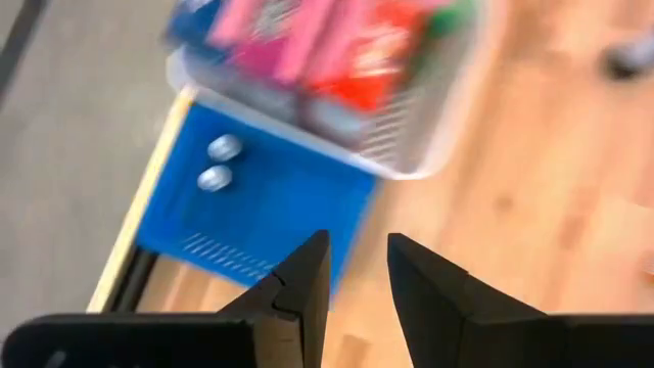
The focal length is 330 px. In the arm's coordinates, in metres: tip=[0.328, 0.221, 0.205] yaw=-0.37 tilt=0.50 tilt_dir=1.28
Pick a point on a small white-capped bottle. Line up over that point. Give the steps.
Small white-capped bottle: at (215, 179)
Where the gripper would land: (352, 240)
Gap right in the image ≈ -0.109 m
Gap up in the image ≈ 0.049 m
Image right, in the arm's axes = (cos(yaw), sin(yaw)) = (cos(-0.37), sin(-0.37)) = (0.932, -0.362)
Image up, in the arm's axes = (-sin(yaw), cos(yaw)) = (0.362, 0.932)
Move = gap right * image right + gap up * image up = -0.109 * (0.932, -0.362) + 0.049 * (0.362, 0.932) = (-0.084, 0.085) m
Target = tip + move = (0.328, 0.221) + (-0.084, 0.085) = (0.244, 0.306) m
Distance to move = sqrt((-0.084)^2 + 0.085^2) = 0.120 m
Lined up already (within 0.02 m)? 0.120 >= 0.02, so no
